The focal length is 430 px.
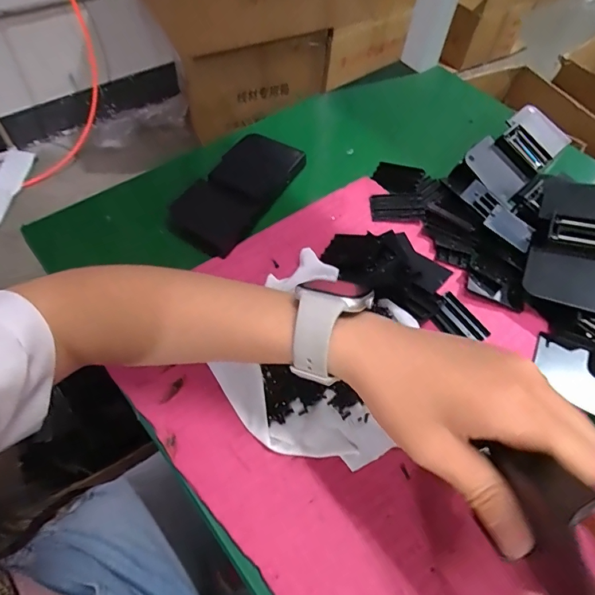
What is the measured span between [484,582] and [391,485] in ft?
0.264

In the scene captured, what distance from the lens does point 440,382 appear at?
20.6cm

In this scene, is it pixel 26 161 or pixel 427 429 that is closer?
pixel 427 429

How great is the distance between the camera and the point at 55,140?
1535 millimetres

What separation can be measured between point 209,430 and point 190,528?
0.820 ft

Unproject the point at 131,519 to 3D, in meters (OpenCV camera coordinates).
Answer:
(-0.188, 0.252, 0.493)

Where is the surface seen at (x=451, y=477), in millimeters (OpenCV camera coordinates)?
(72, 83, 201)

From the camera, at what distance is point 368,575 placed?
284 mm

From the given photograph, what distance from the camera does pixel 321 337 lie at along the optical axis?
22.7 centimetres

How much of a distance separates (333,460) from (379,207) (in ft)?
0.858

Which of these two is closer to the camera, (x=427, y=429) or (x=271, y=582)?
(x=427, y=429)

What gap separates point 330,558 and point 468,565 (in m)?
0.093

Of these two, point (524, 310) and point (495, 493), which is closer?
point (495, 493)

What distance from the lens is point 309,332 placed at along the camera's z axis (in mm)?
228

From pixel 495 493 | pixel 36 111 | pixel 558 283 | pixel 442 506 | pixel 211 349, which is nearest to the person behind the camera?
pixel 495 493

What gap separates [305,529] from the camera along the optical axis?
0.978 ft

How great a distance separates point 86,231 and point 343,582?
0.386 meters

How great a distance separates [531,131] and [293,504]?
18.79 inches

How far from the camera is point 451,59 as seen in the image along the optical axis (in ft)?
6.118

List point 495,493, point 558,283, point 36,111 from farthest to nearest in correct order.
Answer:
point 36,111, point 558,283, point 495,493

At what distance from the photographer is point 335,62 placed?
1.661 m

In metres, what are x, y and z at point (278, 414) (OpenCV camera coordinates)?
(-0.014, 0.089, 0.330)

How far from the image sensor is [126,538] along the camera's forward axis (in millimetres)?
471
